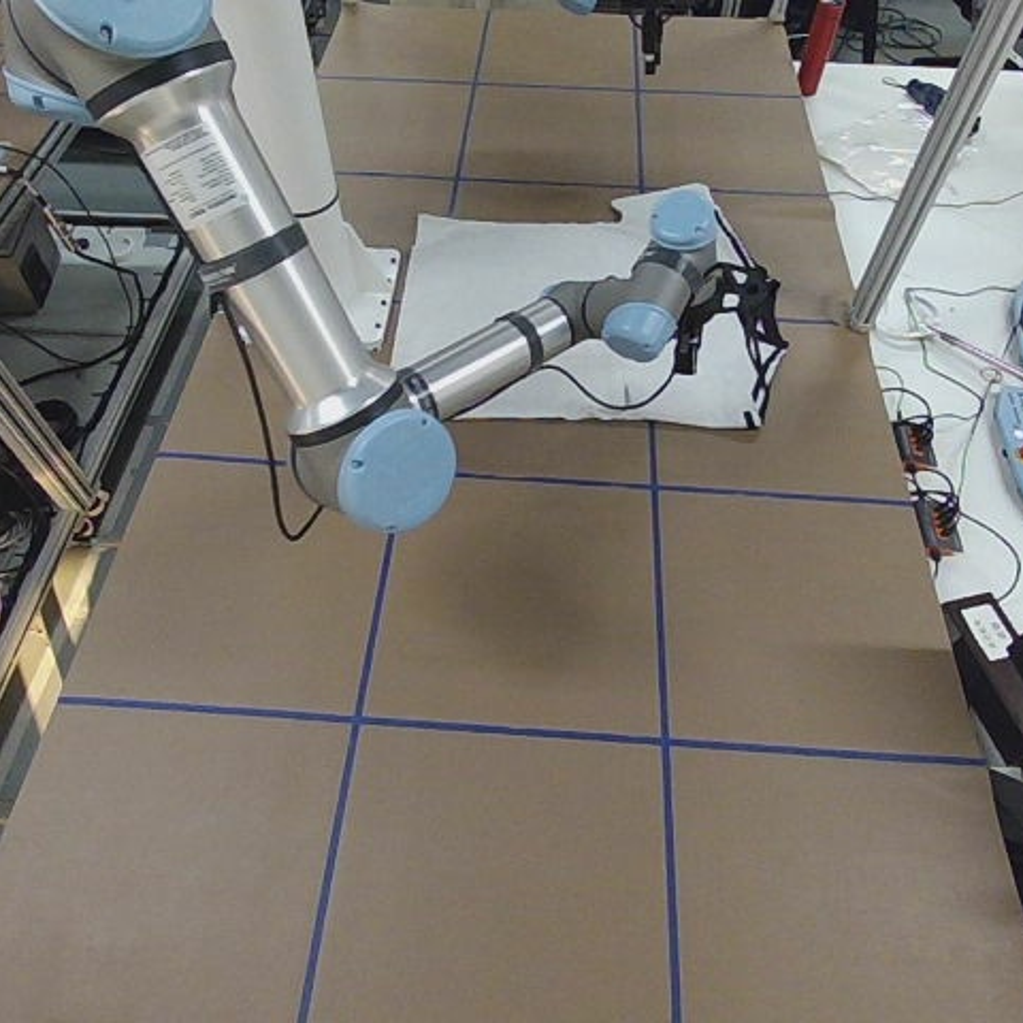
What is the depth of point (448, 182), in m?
1.70
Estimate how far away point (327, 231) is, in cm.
132.2
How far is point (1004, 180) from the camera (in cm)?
189.5
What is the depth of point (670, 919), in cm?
88.9
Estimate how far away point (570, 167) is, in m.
1.74
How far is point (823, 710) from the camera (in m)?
1.03
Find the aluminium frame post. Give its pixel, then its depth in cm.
(938, 158), 115.8 cm
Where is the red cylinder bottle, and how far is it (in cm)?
(823, 35), 199.8 cm
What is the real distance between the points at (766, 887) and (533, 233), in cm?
123.3
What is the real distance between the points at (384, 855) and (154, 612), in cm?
47.5
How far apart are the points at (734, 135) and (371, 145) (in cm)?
83.1
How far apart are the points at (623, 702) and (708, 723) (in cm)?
11.2
